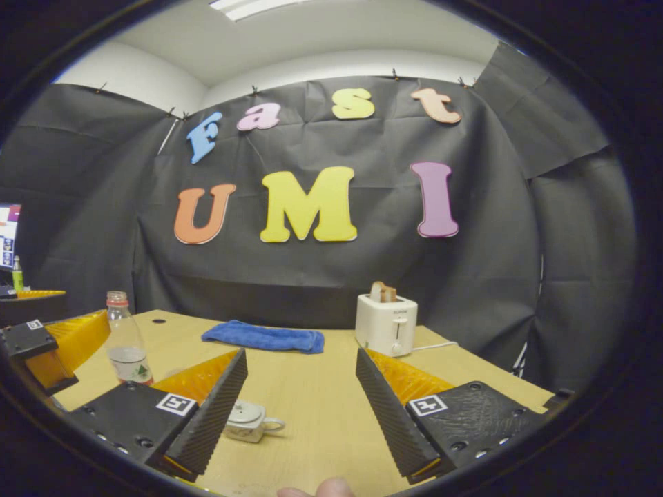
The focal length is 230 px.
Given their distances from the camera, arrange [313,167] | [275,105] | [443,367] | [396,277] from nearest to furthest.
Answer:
[443,367]
[396,277]
[313,167]
[275,105]

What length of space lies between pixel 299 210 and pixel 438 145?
626mm

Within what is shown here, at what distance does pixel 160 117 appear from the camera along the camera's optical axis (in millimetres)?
862

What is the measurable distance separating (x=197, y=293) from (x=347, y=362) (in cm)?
66.1

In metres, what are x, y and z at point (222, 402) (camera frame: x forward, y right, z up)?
(0.073, -0.052, -0.088)

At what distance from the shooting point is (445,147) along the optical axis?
0.687 metres

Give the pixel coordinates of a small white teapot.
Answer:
(249, 420)

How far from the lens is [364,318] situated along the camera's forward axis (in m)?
0.570

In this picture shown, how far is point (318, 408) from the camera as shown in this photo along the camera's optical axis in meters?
0.277

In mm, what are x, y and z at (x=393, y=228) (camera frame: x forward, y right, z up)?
(704, 205, 76)

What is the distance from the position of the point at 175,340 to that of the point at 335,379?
0.470m

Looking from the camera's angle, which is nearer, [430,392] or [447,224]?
[430,392]

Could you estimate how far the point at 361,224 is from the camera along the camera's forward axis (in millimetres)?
731

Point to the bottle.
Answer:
(127, 342)

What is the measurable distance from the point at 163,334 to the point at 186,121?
142.9 centimetres

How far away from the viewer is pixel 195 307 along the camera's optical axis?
757 millimetres

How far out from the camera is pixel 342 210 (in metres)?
0.745

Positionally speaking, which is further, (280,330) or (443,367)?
(280,330)

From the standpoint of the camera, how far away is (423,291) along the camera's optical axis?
696 mm
